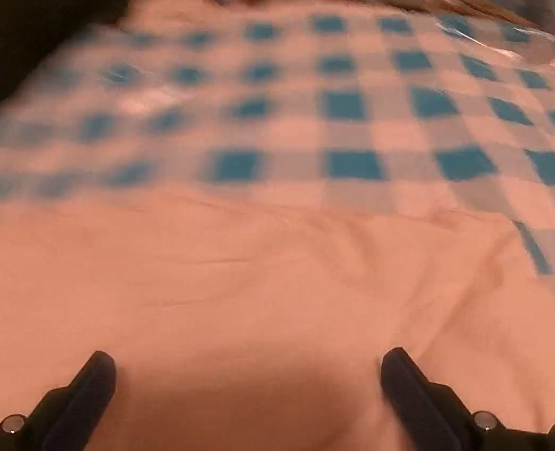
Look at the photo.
Question: How far does the surface at 44,155 lie from the point of view of this shot (centimetres)?
Answer: 37.4 cm

Question: Find the difference in distance from the camera, the surface at 9,57 versus the surface at 3,210. Answer in centimetres.
Answer: 14.2 cm

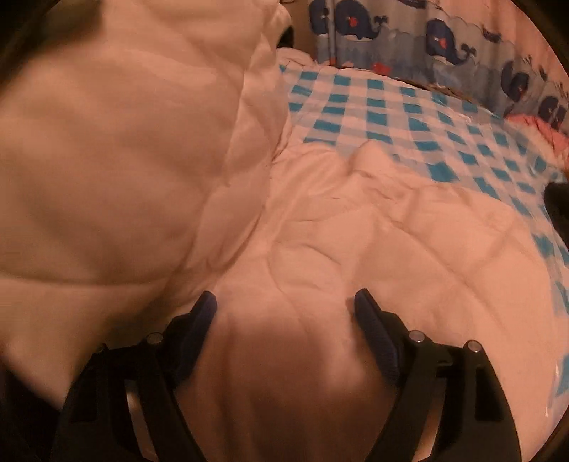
Question: How far does the surface at 397,137 lie from the point of view of this shot (centimetres)?
Answer: 39.1 cm

Question: Find the difference in distance from the camera, the surface at 375,77 versus the surface at 402,120. Answer in centimetres.
Answer: 11.9 cm

